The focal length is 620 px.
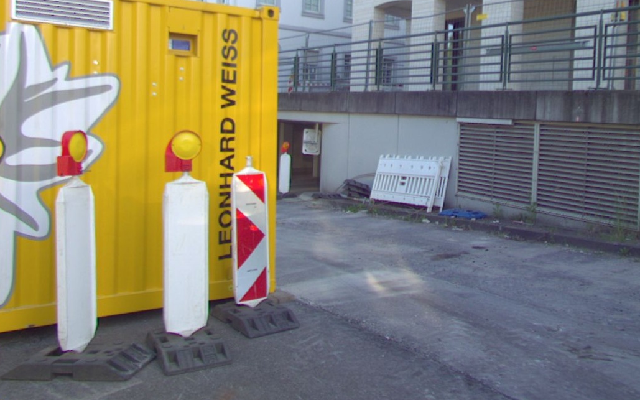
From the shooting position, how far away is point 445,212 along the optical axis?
1147 centimetres

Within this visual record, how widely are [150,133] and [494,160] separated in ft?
24.4

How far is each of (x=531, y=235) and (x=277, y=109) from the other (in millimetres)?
5447

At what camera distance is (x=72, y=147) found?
4919mm

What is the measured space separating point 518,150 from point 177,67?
6.98 meters

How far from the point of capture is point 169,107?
525cm

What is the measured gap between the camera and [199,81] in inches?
212

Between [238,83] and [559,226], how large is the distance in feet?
21.0

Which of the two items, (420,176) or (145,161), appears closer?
(145,161)

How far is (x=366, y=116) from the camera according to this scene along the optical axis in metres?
14.5

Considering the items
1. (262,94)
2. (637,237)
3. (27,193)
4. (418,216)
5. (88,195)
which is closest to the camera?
(88,195)

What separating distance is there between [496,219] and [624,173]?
106 inches

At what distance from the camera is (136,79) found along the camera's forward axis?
5.11 m

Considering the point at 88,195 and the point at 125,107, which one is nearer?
the point at 88,195

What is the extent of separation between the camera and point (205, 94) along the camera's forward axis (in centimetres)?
543

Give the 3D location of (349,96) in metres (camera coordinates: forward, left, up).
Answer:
(14.88, -0.73, 2.43)

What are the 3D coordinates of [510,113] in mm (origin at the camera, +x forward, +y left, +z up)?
(10429, -3314, 1446)

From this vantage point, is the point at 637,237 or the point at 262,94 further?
the point at 637,237

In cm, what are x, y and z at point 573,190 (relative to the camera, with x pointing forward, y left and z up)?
(951, -403, 12)

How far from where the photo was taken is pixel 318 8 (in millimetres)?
36973

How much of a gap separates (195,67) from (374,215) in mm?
8138

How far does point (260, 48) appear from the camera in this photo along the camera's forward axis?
5.57m

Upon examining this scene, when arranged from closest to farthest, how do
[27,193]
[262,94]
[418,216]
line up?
[27,193] → [262,94] → [418,216]
